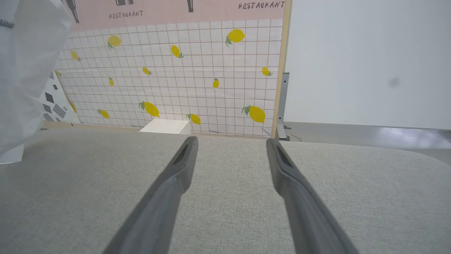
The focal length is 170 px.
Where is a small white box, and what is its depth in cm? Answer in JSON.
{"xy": [165, 126], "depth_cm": 93.6}
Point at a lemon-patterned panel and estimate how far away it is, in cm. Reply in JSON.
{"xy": [175, 70], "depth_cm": 85.3}
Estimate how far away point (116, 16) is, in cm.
77.9
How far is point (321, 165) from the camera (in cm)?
30.4
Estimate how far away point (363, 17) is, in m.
0.746
